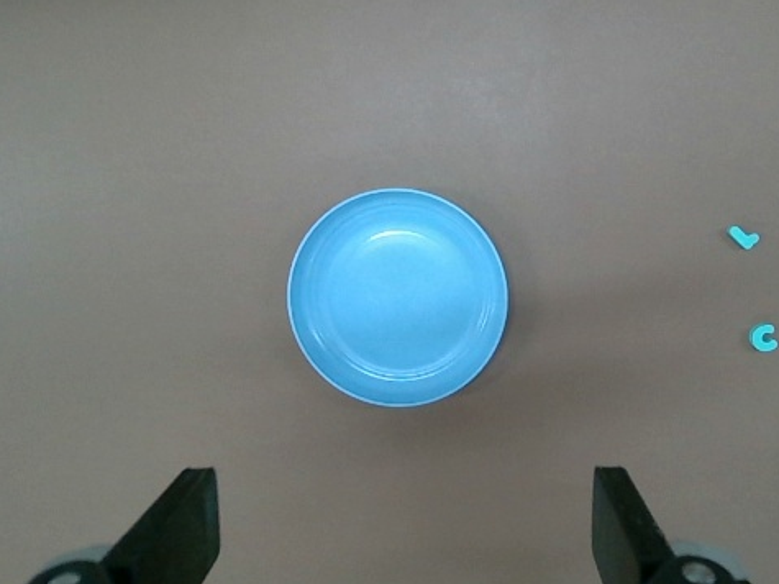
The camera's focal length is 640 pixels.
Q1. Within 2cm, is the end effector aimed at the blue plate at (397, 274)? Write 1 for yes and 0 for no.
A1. 0

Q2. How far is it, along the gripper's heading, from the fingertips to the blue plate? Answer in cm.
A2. 42.1

